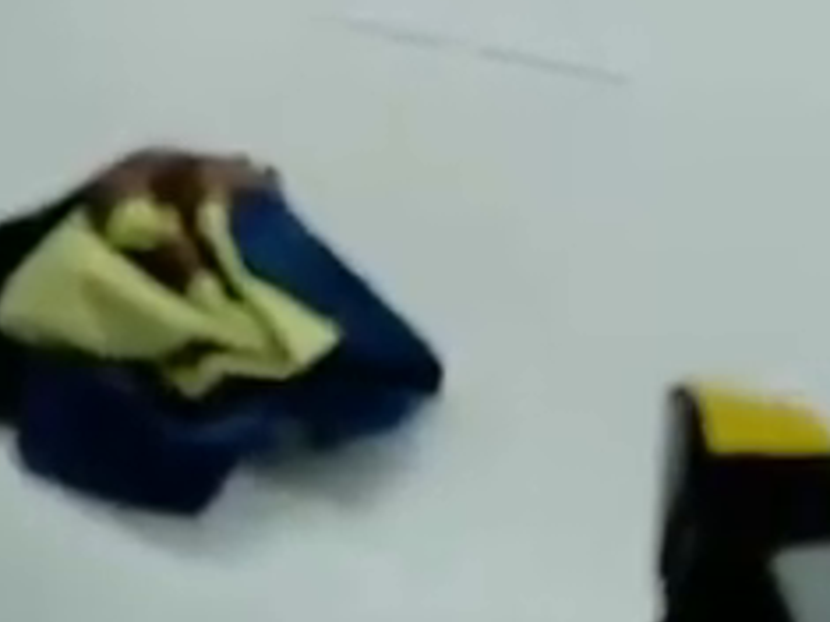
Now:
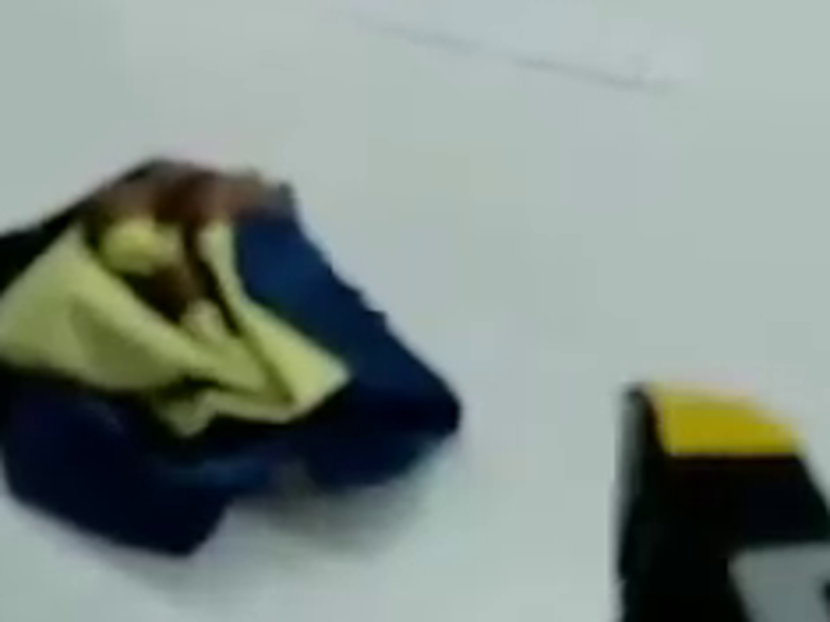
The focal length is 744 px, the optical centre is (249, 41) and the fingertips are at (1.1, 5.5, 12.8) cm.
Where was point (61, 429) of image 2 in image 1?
[75, 399]
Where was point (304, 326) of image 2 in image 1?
[297, 292]
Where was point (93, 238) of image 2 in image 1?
[97, 219]
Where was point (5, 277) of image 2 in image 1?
[11, 260]
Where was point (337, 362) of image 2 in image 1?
[328, 323]
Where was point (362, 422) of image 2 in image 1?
[352, 379]
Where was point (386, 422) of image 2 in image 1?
[375, 378]
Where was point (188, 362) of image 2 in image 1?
[195, 328]
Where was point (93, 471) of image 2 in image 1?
[105, 438]
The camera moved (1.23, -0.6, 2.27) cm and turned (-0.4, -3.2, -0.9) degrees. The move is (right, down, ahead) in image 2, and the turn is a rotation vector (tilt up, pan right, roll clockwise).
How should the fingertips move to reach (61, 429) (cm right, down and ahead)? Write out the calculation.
In image 1: (75, 399)
Lens distortion: noticeable, but triangulation still works here
Corrected for the turn = (75, 399) rotated by (0.4, 3.2, 0.9) degrees = (113, 386)
Shift in x = 113 - 61 = 52 px
Pixels from centre = 113 - 249 = -136 px
Depth = (focal length * move right - pixels from centre * move ahead) / shift = (744 * 1.23 - (-136) * 2.27) / 52 = (915.12 - (-308.72)) / 52 = 1223.84 / 52 = 23.5 cm
Right of the camera: about -6.7 cm
Down from the camera: about 13.9 cm
Offset = (right, down, depth) - fingertips = (-6.7, 13.9, 23.5) - (1.1, 5.5, 12.8) = (-7.8, 8.4, 10.7) cm
Between the fingers? no
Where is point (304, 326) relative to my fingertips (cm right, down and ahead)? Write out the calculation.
In image 1: (297, 292)
Lens distortion: too large to triangulate
Estimated depth: about 24.2 cm
Right of the camera: about 1.9 cm
Down from the camera: about 9.8 cm
Offset = (right, down, depth) - fingertips = (1.9, 9.8, 24.2) - (1.1, 5.5, 12.8) = (0.8, 4.3, 11.4) cm
Between the fingers? no
